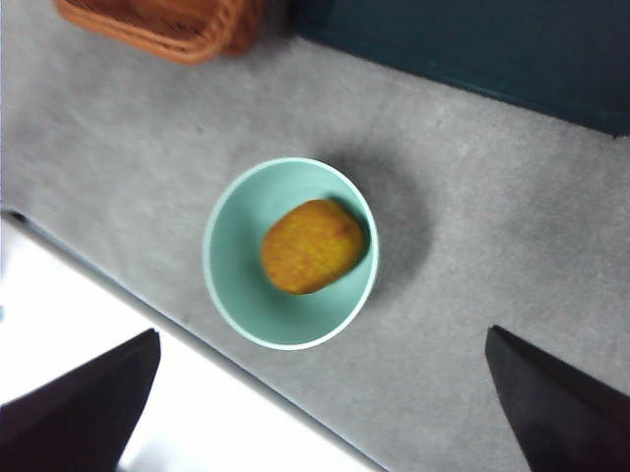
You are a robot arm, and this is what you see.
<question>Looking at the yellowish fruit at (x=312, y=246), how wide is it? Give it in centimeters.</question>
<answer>6.8cm</answer>
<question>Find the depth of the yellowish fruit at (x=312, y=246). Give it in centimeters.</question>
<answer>27.9cm</answer>
